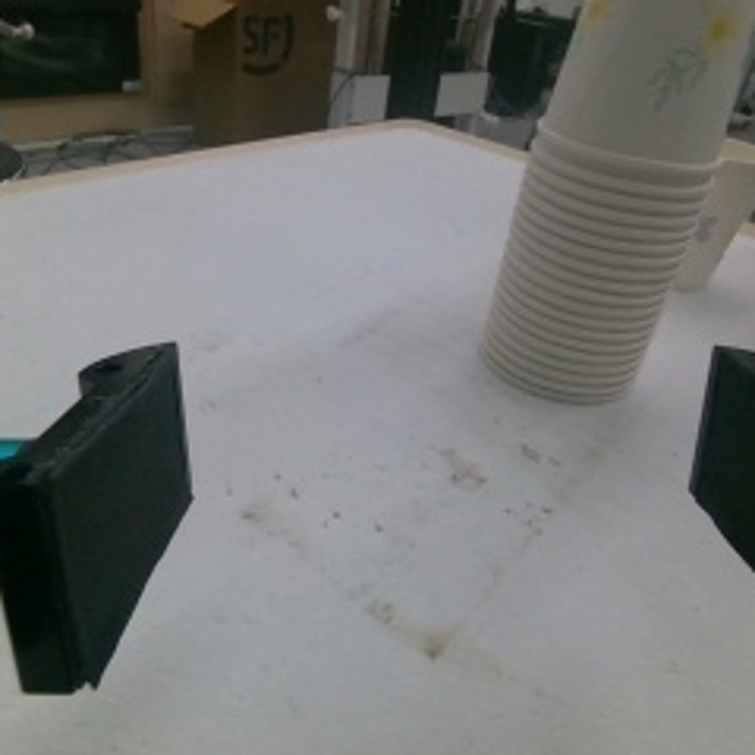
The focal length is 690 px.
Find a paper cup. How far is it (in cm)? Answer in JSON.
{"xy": [750, 165], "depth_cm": 36.8}
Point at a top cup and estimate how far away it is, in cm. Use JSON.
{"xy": [652, 67], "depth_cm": 22.7}
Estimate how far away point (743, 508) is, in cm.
9.3
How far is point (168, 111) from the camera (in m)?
2.724
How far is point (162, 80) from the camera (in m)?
2.661
